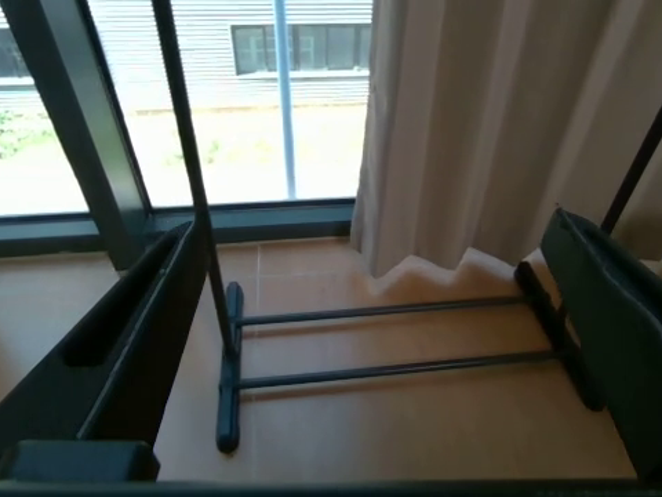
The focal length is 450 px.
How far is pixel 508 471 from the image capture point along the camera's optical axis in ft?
2.639

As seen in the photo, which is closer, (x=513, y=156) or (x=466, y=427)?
(x=466, y=427)

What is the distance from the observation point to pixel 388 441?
0.866 meters

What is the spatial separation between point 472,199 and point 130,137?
2.962ft

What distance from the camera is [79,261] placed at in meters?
1.381

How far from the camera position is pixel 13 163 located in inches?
46.80

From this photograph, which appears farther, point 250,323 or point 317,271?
point 317,271

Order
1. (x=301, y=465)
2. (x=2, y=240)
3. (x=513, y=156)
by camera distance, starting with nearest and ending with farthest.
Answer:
(x=301, y=465)
(x=513, y=156)
(x=2, y=240)

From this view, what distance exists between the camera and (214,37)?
1080 mm

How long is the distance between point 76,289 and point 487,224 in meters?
1.158

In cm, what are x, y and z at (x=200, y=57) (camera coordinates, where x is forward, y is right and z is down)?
(110.3, -31.7, -46.6)

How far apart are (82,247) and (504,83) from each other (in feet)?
4.029

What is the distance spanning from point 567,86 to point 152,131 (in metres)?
1.010

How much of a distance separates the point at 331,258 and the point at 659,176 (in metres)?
0.901

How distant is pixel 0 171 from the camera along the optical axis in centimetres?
120.2

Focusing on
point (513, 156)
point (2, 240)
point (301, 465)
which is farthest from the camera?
point (2, 240)

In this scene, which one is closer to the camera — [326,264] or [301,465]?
[301,465]

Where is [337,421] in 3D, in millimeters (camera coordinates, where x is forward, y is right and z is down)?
(910, 13, 352)

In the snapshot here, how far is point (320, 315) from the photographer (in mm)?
1153

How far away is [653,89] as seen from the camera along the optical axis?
37.29 inches

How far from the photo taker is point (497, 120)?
3.352ft

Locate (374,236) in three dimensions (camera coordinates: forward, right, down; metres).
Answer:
(1.069, 0.104, -0.028)

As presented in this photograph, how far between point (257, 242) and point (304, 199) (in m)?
0.212
